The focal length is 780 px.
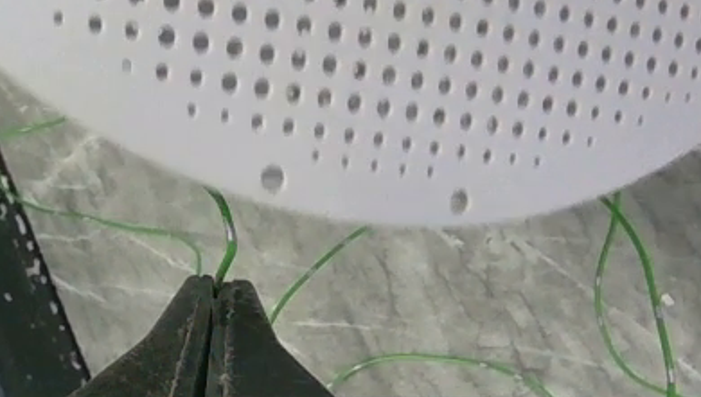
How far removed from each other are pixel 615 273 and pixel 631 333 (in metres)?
0.020

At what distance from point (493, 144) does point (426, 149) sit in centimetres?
1.1

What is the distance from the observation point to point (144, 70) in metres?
0.097

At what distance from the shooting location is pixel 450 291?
11.23 inches

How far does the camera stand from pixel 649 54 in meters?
0.129

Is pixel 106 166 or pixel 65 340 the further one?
pixel 65 340

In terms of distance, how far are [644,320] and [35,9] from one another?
0.741 ft

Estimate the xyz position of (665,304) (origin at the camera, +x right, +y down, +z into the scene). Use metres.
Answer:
(0.098, 0.033, 0.260)

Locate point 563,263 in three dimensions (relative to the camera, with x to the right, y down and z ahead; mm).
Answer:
(69, 21, 269)

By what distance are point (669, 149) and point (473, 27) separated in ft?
0.142

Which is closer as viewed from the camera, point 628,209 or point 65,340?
point 628,209

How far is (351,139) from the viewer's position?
11.2 cm

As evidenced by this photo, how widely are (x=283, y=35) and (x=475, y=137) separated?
3.4 centimetres

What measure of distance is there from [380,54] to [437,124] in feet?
0.047

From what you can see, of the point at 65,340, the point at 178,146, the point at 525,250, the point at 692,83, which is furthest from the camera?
the point at 65,340

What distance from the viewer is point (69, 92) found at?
9.4cm

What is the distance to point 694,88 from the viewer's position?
5.29 inches

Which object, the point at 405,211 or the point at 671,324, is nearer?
the point at 405,211

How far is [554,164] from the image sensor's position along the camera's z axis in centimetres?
12.6

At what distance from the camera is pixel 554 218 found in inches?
10.48

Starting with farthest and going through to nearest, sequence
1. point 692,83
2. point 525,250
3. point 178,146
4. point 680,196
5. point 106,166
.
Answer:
point 106,166 → point 525,250 → point 680,196 → point 692,83 → point 178,146

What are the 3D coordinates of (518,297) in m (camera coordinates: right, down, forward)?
(0.056, 0.034, 0.277)

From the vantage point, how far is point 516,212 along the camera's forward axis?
125 mm
